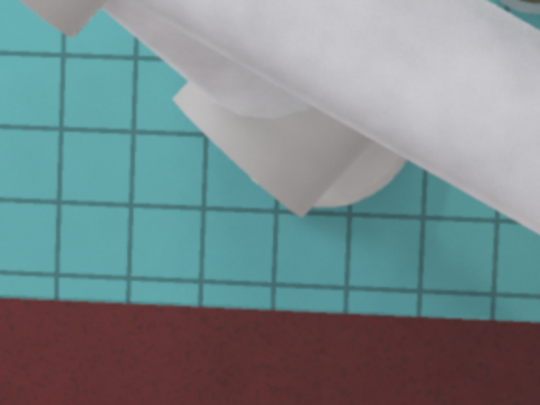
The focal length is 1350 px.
* **the point at (349,186) compared to the point at (272,38), nearer:** point at (272,38)
* **estimated depth of the point at (526,8) (m):** 0.901
* **range to the point at (110,65) (m):** 0.954
